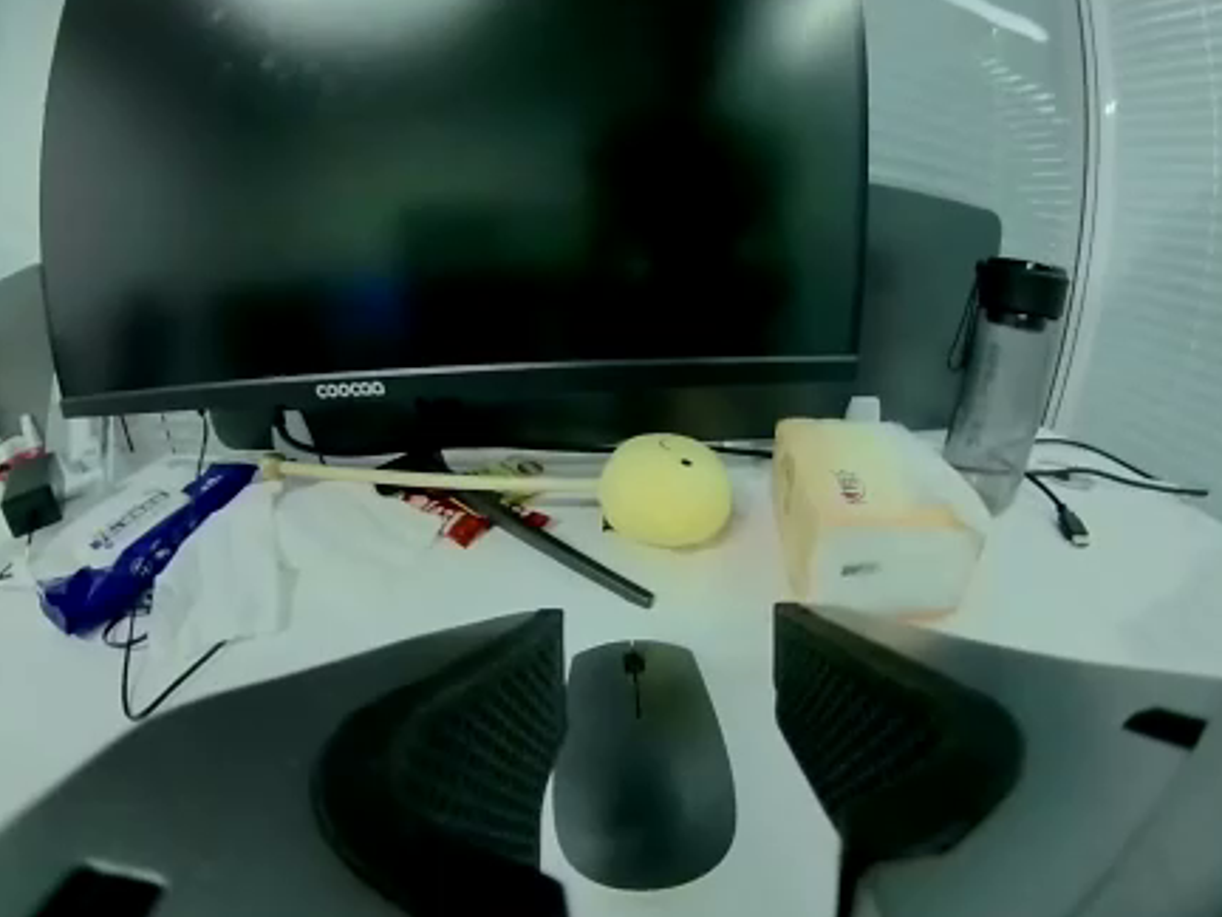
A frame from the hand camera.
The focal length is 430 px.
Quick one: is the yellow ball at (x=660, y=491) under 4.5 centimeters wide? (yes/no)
No
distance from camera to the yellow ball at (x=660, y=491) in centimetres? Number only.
24.7
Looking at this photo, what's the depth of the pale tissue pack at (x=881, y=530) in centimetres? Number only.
18.9
